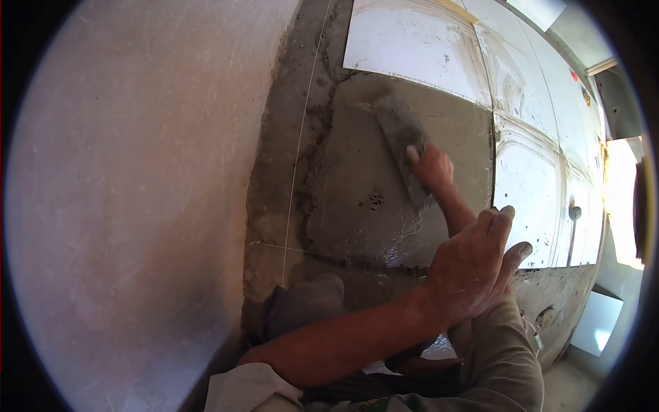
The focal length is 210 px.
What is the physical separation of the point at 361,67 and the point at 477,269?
0.559 meters

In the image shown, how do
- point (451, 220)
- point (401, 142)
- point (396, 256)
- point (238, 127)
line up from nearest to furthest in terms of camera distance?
1. point (451, 220)
2. point (238, 127)
3. point (401, 142)
4. point (396, 256)

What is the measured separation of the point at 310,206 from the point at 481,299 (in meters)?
0.421

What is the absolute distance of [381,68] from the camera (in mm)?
479

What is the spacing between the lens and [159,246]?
0.696 ft

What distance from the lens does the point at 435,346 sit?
563 mm

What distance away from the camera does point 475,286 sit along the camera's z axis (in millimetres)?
147

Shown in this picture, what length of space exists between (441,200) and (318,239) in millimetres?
301

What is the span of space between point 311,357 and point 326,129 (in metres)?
0.508

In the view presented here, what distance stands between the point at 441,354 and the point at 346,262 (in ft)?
1.807

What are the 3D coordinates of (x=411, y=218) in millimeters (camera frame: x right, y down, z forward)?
(205, 20, 500)

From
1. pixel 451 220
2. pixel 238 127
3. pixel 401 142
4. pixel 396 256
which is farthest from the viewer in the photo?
pixel 396 256

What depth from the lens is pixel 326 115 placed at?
21.01 inches

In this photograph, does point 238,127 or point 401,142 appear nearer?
point 238,127

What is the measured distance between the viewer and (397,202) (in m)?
0.503

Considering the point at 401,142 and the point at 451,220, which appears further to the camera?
the point at 401,142

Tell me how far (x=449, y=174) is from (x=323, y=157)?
297 millimetres

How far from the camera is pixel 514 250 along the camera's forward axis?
147mm

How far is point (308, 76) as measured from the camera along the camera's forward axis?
0.533 metres

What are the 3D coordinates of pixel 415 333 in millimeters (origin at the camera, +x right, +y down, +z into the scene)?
(79, 112, 159)

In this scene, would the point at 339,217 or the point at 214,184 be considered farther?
the point at 339,217

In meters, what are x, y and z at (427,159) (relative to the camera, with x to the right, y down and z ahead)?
(0.192, -0.101, 0.374)

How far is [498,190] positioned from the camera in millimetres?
494
